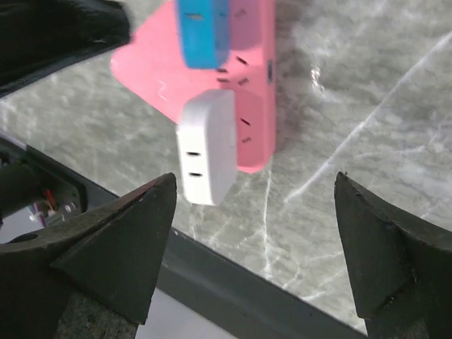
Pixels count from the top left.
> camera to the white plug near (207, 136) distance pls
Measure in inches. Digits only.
6.6
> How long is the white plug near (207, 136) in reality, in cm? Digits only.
6.5
